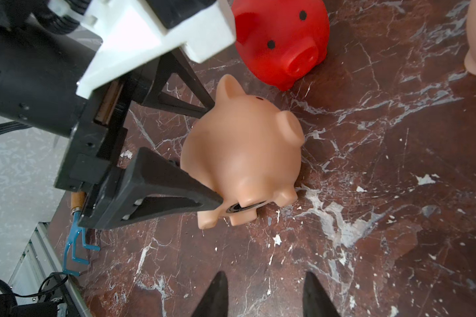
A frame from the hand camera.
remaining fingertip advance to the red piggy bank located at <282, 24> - 17.0cm
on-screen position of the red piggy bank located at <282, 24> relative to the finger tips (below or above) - above
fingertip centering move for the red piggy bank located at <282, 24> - 1.6cm right; 9.5cm up
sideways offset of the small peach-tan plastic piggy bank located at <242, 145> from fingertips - 1.7cm left
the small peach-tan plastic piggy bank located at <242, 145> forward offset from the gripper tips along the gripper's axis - 9.6cm
